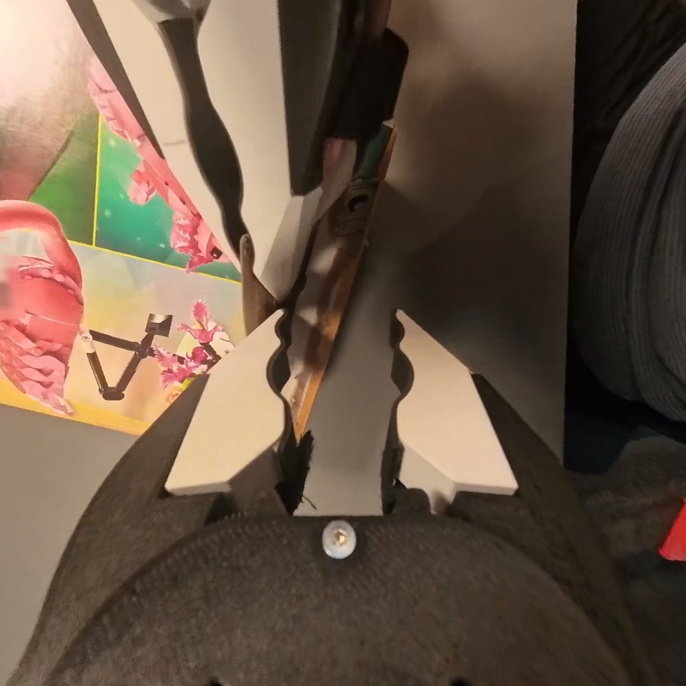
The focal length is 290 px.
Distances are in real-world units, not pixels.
- est. distance pixel (227, 150) to pixel (168, 307): 8.3 cm
- pixel (168, 307) distance to camera: 14.7 cm
- Distance (pixel (97, 102), pixel (261, 398)): 15.0 cm
- Euclidean distance pixel (666, 636) to pixel (430, 192): 245.1 cm
- nearer item, pixel (97, 102) vs pixel (227, 150): Pixel (227, 150)
